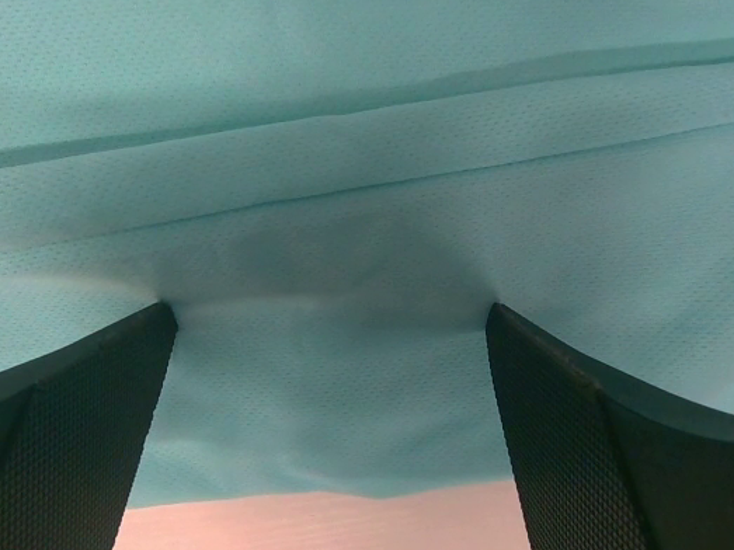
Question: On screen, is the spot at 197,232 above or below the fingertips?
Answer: Above.

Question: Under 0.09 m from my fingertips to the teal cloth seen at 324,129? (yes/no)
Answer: Yes.

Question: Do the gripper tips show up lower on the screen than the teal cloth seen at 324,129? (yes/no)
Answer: Yes.

